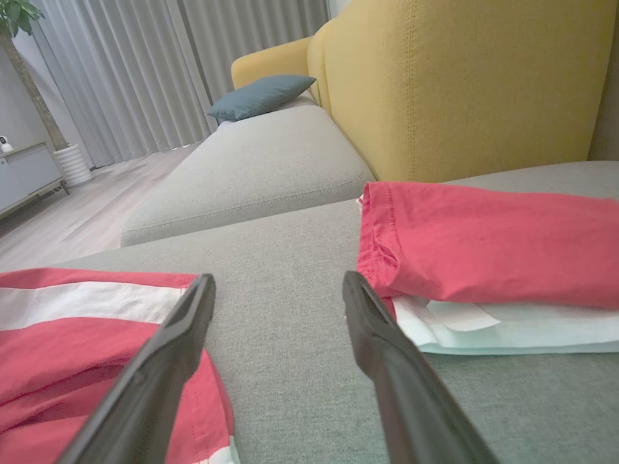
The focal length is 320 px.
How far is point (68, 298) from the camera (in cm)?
24.5
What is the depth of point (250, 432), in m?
0.173
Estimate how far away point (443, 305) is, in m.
0.189
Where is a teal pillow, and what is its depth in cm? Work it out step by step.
Pixel: (255, 98)
Endpoints: (215, 117), (307, 76)
Span in the image = √((307 − 215)² + (117 − 76)²) = 101 px
Actual span ≈ 53.7 cm
Depth = focal length × actual span / span in the image = 320 × 53.7 / 101 = 170.1 cm
